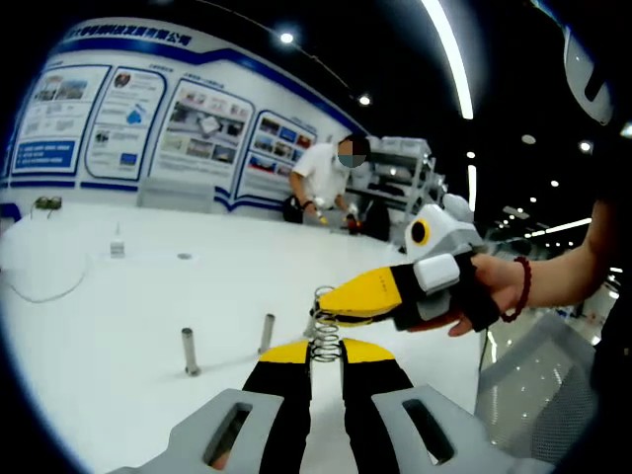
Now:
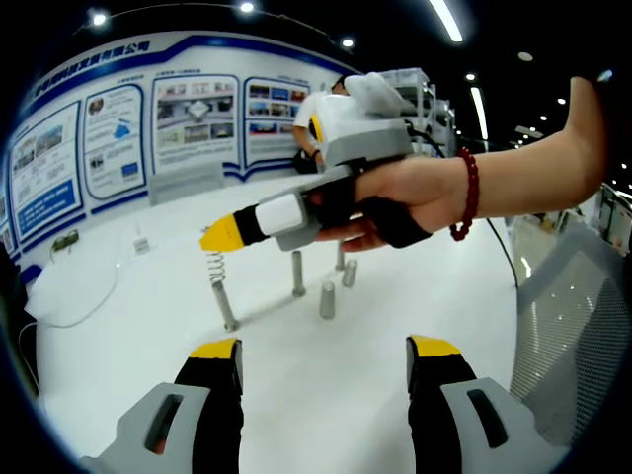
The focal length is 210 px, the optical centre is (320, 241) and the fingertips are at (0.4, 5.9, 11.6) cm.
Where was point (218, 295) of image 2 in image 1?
[186, 341]
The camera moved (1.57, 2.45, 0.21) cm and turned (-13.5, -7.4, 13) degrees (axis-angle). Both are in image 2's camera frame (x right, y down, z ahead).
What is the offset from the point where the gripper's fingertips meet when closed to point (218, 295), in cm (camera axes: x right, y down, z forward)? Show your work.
Match in image 1: (186, 341)
Lens distortion: too large to triangulate
Depth ≈ 17.4 cm
Right of the camera ≈ -9.4 cm
Down from the camera ≈ 5.0 cm
From the fingertips = (right, down, depth) − fingertips = (-9.4, 5.0, 17.4) − (0.4, 5.9, 11.6) = (-9.8, -0.9, 5.8) cm
Between the fingers? no
